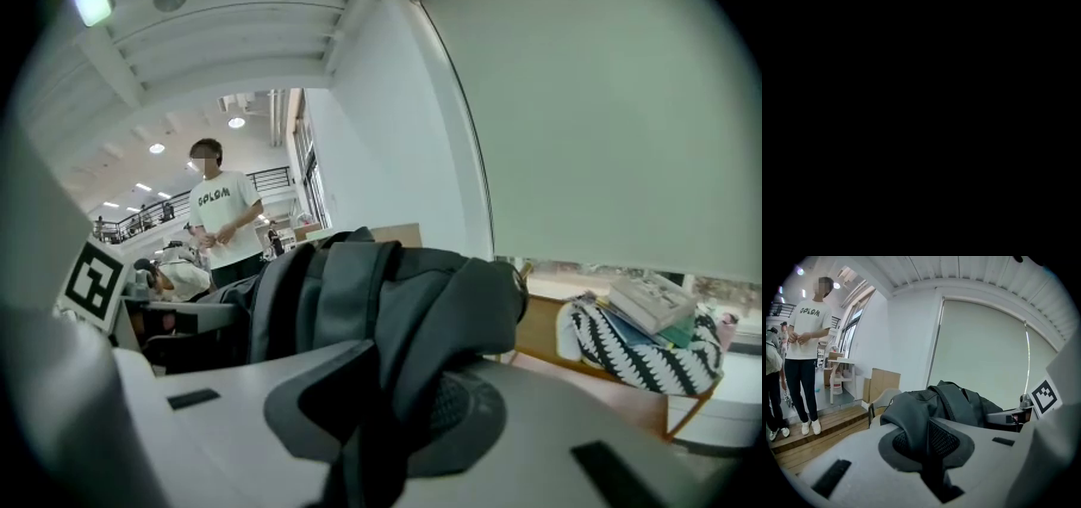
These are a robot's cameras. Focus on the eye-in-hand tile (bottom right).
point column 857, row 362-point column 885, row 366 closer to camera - Point column 885, row 366
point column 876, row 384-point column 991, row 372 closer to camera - Point column 991, row 372
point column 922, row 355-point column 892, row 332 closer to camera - Point column 922, row 355
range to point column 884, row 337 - 114.0 cm
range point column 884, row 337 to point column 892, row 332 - 21.0 cm
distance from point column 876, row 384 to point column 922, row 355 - 93.6 cm
